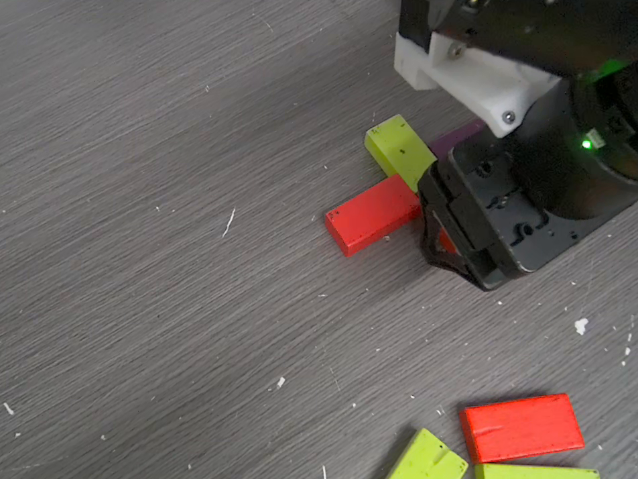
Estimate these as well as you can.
[request] What is the true length of the red block located at (518, 429), not its size in pixels? I need it in m. Roughly is fine.
[reply] 0.06
[request] Give the depth of the red block located at (518, 429) relative to the camera. I need it in m. Roughly is fine.
[reply] 0.25
